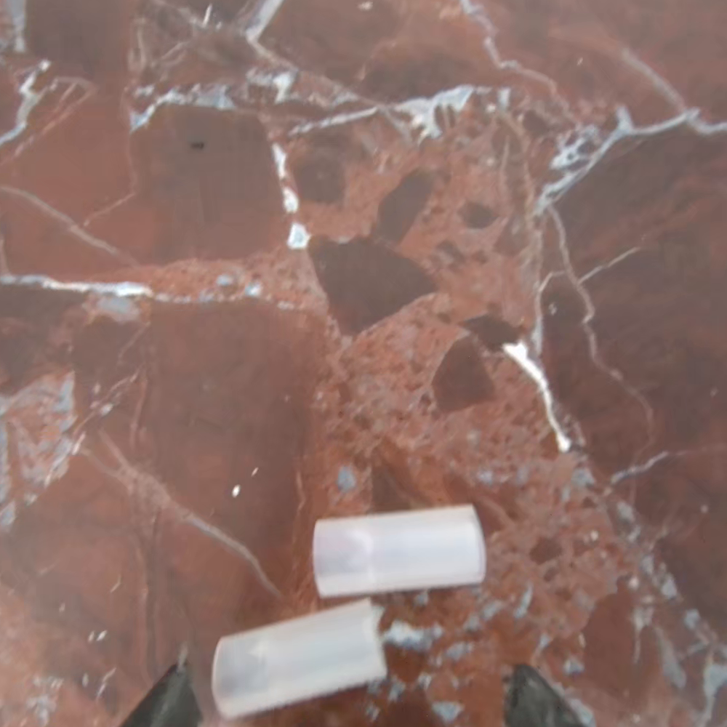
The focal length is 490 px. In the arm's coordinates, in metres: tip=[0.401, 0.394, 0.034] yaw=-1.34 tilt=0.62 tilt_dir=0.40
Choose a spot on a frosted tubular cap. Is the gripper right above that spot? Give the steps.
Frosted tubular cap: pixel (397, 549)
Spot straight below the gripper: (344, 663)
Offset right in the picture ≈ 0.012 m
Offset up in the picture ≈ 0.023 m
Picture right, in the arm's axes = (cos(yaw), sin(yaw)) = (cos(-1.34), sin(-1.34)) = (0.229, -0.973)
Picture up, in the arm's axes = (-sin(yaw), cos(yaw)) = (0.973, 0.229)
Move = offset right × picture right + offset up × picture up = 0.012 × (0.229, -0.973) + 0.023 × (0.973, 0.229) = (0.025, -0.006) m
New position = tip + move = (0.401, 0.394) + (0.025, -0.006) = (0.426, 0.388) m
Length of the move = √(0.025² + (-0.006)²) = 0.026 m
Lined up (within 0.02 m)? 0.026 ≥ 0.02, so no
